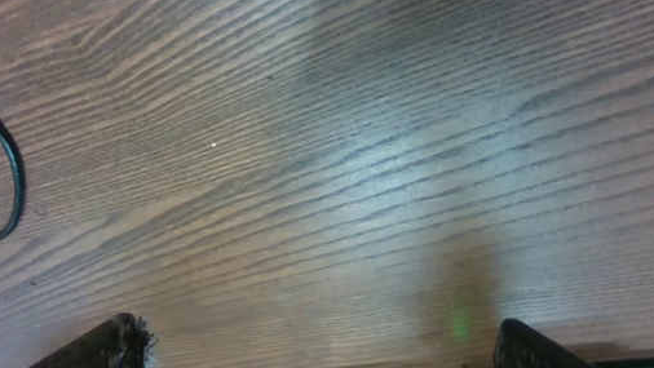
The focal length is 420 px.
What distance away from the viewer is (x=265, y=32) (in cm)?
16.7

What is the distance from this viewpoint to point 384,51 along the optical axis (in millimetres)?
165

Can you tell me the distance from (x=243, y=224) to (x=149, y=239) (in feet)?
0.221

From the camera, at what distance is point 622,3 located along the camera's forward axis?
143 millimetres

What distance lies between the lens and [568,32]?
0.496 feet

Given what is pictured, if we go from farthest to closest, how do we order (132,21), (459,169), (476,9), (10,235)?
1. (10,235)
2. (459,169)
3. (132,21)
4. (476,9)

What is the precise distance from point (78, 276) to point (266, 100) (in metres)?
0.212

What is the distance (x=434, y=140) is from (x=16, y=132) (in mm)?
215

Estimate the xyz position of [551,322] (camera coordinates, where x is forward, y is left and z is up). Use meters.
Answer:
(0.250, -0.134, -0.083)

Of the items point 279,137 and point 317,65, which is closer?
point 317,65

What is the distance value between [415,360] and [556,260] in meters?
0.127

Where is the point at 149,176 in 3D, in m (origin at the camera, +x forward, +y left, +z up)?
(0.225, 0.095, 0.004)

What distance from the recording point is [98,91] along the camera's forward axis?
7.72 inches

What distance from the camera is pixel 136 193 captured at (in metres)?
0.235

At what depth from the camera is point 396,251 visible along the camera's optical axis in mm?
232

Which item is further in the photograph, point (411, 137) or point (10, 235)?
point (10, 235)

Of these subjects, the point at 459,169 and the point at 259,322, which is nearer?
the point at 459,169

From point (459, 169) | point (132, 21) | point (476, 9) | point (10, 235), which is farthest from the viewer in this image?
point (10, 235)

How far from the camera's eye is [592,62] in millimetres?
156

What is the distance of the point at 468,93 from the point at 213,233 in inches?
6.24

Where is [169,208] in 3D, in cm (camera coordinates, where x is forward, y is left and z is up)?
(23.8, 8.9, -1.4)

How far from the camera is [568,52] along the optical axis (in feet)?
0.509

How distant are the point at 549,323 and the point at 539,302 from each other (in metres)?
0.022
